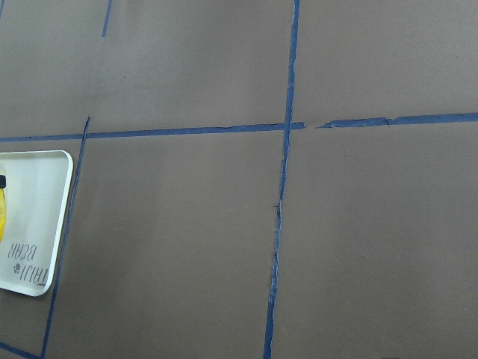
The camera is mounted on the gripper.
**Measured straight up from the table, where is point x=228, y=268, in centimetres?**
0.0

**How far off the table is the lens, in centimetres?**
43.8

